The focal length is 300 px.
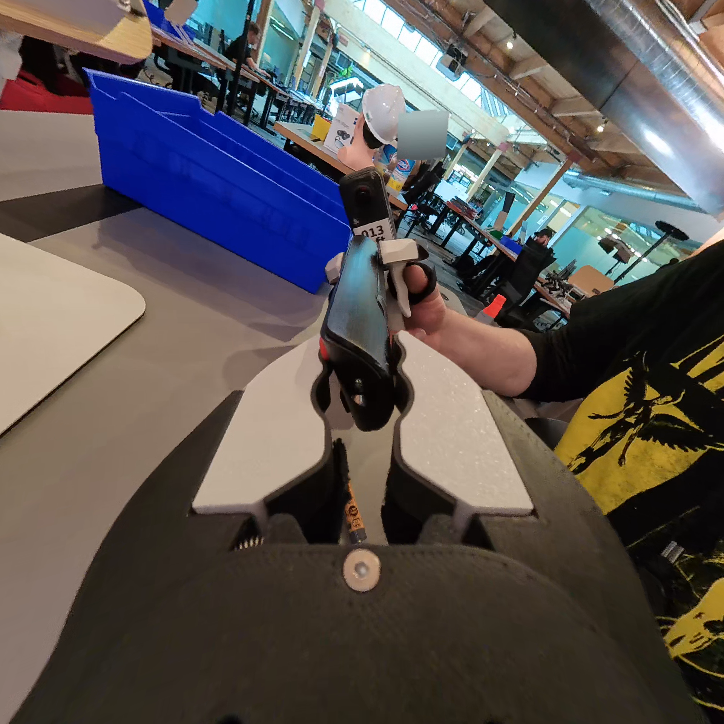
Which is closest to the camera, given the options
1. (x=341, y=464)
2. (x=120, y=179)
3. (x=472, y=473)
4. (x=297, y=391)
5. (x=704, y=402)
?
(x=472, y=473)

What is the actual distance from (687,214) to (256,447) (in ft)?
22.056

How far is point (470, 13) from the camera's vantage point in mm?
4970

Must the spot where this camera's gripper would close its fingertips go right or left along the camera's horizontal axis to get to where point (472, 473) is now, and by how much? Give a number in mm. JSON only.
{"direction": "right", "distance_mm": 24}

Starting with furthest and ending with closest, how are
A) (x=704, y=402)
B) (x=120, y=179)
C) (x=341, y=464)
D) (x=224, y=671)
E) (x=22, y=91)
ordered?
(x=22, y=91)
(x=120, y=179)
(x=704, y=402)
(x=341, y=464)
(x=224, y=671)

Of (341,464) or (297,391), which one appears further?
(341,464)

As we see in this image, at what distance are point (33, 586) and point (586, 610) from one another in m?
0.186

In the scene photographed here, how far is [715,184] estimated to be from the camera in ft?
11.474

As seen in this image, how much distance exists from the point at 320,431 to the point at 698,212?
6.627m

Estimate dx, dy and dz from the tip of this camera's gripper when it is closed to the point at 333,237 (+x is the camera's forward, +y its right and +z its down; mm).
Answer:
(211, -34, -135)

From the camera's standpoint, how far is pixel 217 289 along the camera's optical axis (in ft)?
1.029

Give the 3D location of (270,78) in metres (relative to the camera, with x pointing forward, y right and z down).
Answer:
(4.749, -1.424, -4.430)

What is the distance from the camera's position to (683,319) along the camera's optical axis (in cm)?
32.6

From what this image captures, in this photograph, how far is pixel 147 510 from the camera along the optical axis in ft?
0.202

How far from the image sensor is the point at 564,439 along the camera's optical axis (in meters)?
0.397

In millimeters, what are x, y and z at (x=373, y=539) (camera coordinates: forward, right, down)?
(203, 8, 119)

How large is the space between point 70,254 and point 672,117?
5177mm

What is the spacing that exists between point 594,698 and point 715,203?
590.5 centimetres

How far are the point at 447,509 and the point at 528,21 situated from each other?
4.627 m

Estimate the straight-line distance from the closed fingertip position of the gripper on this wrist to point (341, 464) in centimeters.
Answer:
12.4

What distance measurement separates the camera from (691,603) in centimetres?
23.2

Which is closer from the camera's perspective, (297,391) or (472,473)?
(472,473)

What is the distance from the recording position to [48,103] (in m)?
1.674

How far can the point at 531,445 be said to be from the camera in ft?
0.246

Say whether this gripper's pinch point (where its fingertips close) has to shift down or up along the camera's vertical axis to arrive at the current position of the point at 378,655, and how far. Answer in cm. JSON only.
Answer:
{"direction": "down", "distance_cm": 5.0}

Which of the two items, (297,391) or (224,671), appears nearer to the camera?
(224,671)

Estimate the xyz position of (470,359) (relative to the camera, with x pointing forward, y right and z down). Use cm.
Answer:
(39.8, 14.2, -0.3)
